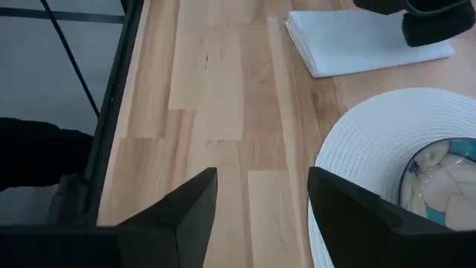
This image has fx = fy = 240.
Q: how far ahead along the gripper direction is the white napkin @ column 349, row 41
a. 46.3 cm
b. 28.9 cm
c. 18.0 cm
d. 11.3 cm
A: b
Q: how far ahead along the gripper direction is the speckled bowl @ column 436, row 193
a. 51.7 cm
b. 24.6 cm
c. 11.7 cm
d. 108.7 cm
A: c
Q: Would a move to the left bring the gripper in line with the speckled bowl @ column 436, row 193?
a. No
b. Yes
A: a
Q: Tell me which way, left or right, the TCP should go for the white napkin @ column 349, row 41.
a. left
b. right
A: b
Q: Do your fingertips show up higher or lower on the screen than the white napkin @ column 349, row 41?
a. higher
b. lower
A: b
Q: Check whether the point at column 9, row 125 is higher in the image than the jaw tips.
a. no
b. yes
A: b
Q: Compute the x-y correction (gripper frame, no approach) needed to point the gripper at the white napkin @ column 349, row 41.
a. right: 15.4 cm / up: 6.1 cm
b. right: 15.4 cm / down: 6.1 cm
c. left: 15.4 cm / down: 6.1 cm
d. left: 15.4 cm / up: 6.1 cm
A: a
